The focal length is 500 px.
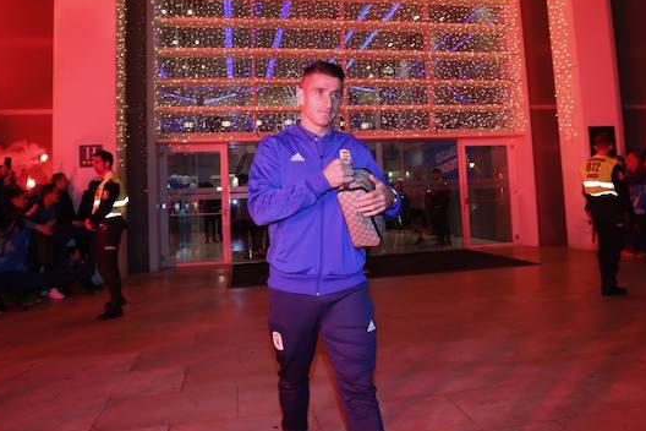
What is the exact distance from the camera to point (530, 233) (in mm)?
10051

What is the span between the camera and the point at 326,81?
6.26 feet

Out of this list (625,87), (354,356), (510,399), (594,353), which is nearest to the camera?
(354,356)

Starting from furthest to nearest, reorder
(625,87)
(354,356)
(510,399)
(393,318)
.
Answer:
1. (625,87)
2. (393,318)
3. (510,399)
4. (354,356)

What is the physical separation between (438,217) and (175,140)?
5.40 meters

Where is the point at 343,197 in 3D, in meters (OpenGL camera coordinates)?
(0.07, 0.07, -1.78)

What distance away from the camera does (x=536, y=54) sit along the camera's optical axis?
9.69 metres

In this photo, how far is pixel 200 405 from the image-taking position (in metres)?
3.12

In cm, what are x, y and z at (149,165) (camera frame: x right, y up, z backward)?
(-290, 86, -832)

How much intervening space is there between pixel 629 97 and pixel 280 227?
9.79 m

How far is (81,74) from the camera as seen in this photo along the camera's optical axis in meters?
7.53

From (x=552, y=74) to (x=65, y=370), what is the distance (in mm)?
9544

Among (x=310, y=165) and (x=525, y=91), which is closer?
(x=310, y=165)

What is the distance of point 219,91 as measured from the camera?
8940 millimetres

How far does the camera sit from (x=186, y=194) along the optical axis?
9.00 meters

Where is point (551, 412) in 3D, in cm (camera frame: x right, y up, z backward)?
(123, -104, -284)

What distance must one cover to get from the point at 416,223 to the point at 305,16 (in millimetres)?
4828

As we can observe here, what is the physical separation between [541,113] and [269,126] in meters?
5.37

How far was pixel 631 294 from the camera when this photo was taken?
5571 mm

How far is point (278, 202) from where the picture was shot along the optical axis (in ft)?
6.01

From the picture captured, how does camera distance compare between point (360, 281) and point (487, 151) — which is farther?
point (487, 151)

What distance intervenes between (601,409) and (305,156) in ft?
7.23

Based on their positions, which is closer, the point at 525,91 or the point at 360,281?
the point at 360,281
